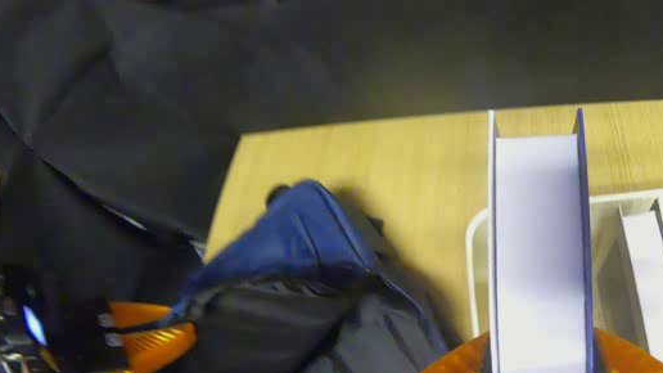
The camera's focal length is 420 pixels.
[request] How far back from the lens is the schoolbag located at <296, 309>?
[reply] About 366 mm
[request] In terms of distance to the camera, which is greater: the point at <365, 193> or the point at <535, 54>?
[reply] The point at <365, 193>
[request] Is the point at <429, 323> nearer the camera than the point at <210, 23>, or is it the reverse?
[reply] The point at <429, 323>
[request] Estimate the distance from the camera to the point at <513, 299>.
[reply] About 125 mm
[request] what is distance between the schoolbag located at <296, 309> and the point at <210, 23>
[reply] About 391 mm
